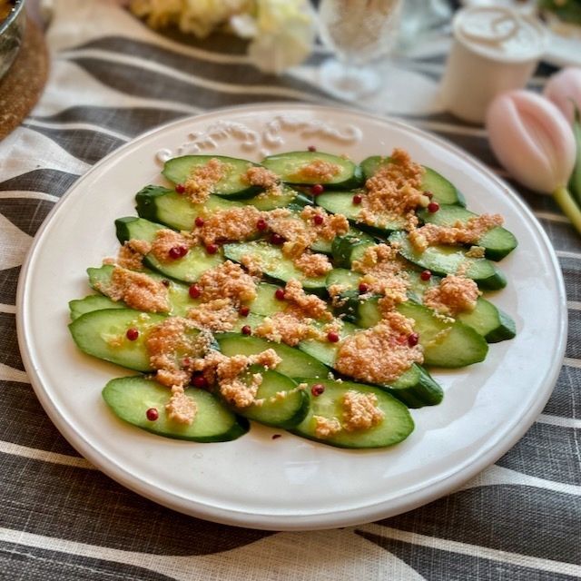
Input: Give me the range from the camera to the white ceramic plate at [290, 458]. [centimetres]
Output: 48.6 centimetres
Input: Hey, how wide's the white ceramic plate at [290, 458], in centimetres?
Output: 25.9 centimetres
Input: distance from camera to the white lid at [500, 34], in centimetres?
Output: 69.4 centimetres
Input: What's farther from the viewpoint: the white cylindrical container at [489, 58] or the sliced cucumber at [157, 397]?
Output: the white cylindrical container
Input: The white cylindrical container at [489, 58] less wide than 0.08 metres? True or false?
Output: true
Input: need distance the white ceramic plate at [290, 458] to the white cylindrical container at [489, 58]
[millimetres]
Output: 325 millimetres
